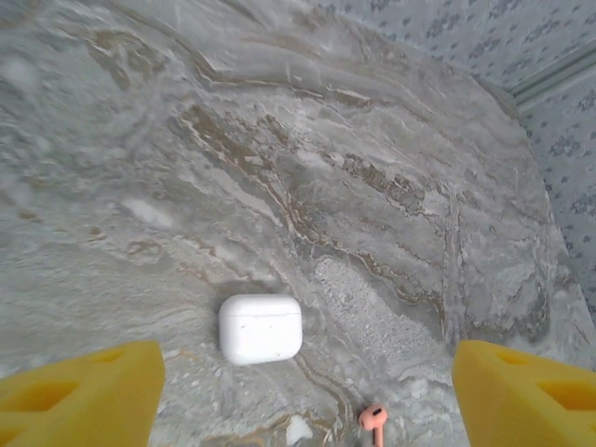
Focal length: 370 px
[request] Camera distance of the earbud?
[reply] Looks like 275 mm.
[request] For a 96 mm opening, is the white charging case narrow enough?
[reply] yes
[request] How distant is the white charging case at (259, 325) from the earbud at (371, 419)?
[reply] It's about 121 mm.
